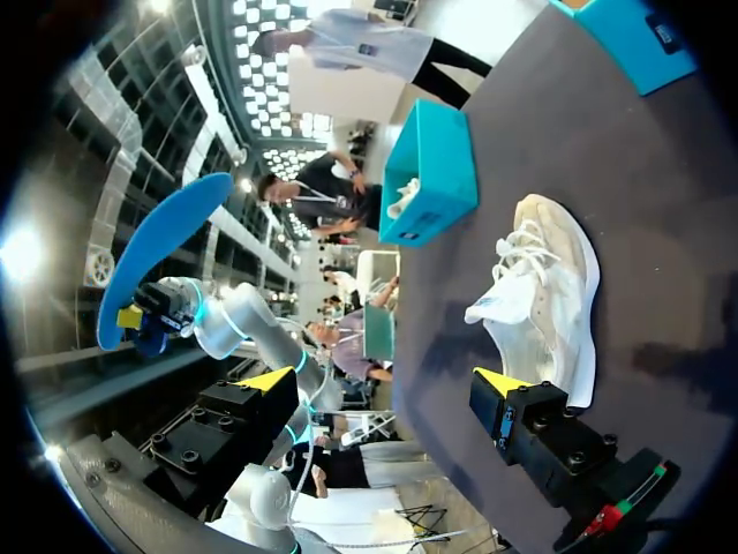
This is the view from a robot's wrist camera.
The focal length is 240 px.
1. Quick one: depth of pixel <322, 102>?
Roughly 424.8 centimeters from the viewpoint.
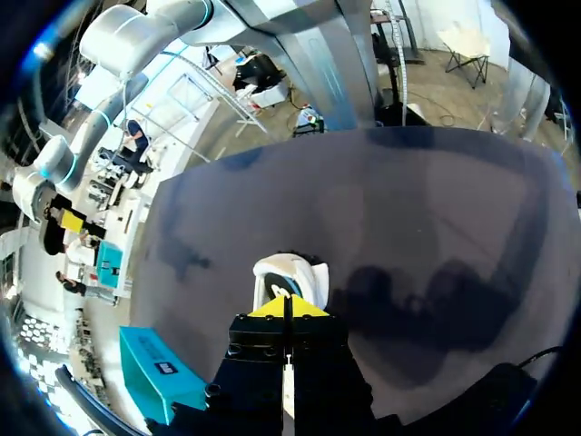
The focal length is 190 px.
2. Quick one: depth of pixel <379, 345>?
Roughly 22.5 centimeters from the viewpoint.
